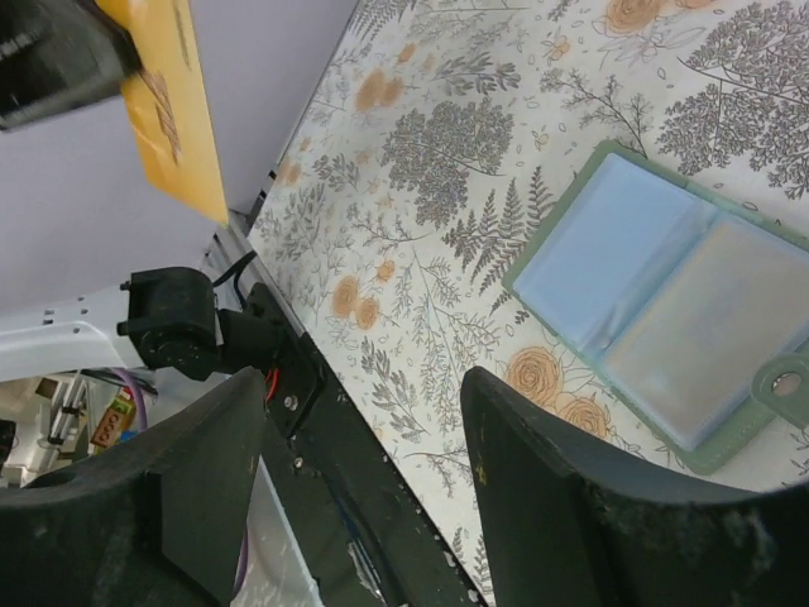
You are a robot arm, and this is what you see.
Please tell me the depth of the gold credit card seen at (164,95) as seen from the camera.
Approximately 7.2 inches.
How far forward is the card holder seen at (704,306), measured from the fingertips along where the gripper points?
Approximately 3.0 inches.
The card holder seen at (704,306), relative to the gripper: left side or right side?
Right.
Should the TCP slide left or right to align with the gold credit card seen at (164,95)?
Left.
